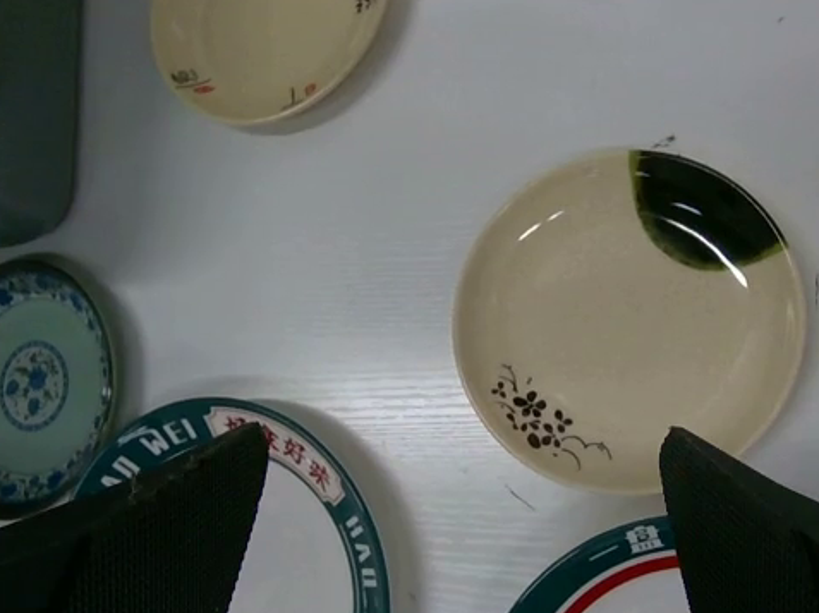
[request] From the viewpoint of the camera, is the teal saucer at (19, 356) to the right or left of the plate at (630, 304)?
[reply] Left.
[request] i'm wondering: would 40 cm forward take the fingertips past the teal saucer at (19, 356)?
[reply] Yes.
